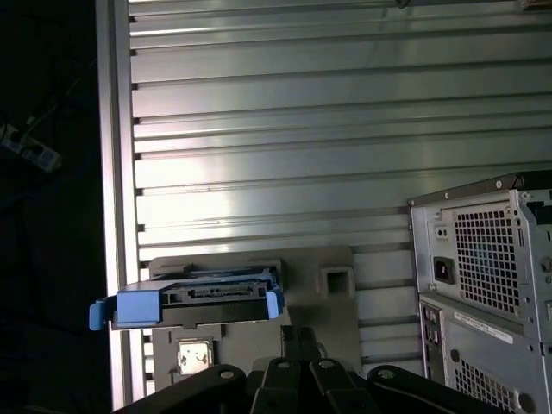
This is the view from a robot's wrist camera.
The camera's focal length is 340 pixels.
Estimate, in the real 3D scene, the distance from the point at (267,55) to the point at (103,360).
roughly 119.6 centimetres

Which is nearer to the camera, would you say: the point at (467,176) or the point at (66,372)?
It's the point at (467,176).

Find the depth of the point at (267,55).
Somewhere near 38.5 centimetres.

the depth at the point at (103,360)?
About 116.4 centimetres from the camera.

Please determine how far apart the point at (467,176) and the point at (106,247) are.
That's roughly 40.6 centimetres.

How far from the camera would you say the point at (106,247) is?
Estimated at 36.9 centimetres.

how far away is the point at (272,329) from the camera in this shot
It's about 36.0 centimetres away.

